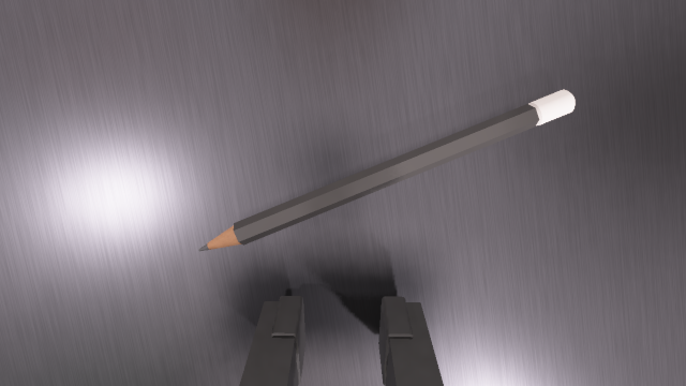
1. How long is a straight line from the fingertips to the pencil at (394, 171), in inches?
2.3 in
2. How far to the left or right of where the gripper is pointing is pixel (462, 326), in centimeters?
4.7 cm right
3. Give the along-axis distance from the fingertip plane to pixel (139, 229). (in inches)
0.6 in
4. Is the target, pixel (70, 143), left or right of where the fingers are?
left
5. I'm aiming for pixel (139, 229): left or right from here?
left
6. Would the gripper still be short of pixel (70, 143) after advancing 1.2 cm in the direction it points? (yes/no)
yes
